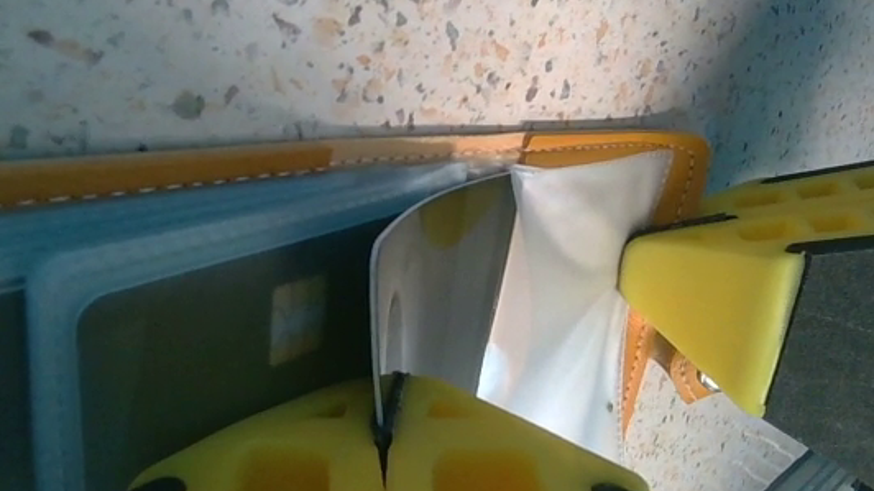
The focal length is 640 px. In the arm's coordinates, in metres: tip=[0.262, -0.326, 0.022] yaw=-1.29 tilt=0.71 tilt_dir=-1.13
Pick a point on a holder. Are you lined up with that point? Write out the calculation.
Holder: at (17, 194)
Where the gripper would land if lowered vertically: (334, 367)
Offset right in the image ≈ -0.038 m
Offset up in the image ≈ 0.040 m
Image right, in the arm's axes = (cos(yaw), sin(yaw)) = (cos(-1.29), sin(-1.29)) = (0.277, -0.961)
Image up, in the arm's axes = (-sin(yaw), cos(yaw)) = (0.961, 0.277)
Move = offset right * image right + offset up * image up = -0.038 * (0.277, -0.961) + 0.040 * (0.961, 0.277) = (0.028, 0.048) m
New position = tip + move = (0.262, -0.326) + (0.028, 0.048) = (0.290, -0.278) m
Distance to move = sqrt(0.028^2 + 0.048^2) = 0.056 m
Lined up (within 0.02 m)? 0.056 >= 0.02, so no
